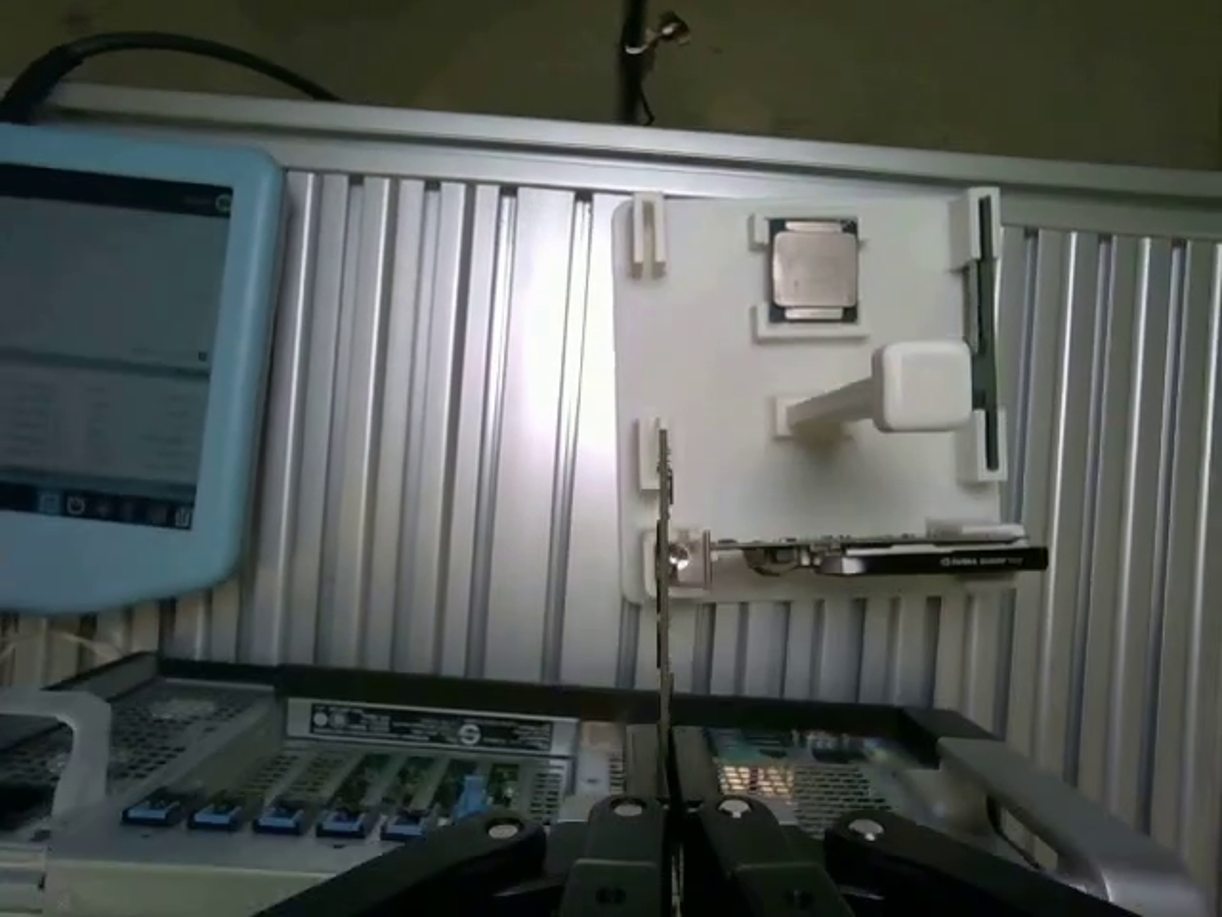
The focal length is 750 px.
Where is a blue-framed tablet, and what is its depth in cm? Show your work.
Location: (115, 363)
Opposite edges: (141, 140), (141, 600)
Size in pixels = 600 - 140 = 460 px
Real size ~ 21.6 cm
Depth = focal length * real size / size in pixels = 750 * 21.6 / 460 = 35.2 cm
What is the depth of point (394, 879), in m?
0.086
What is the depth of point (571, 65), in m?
1.264
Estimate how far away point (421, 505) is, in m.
0.388
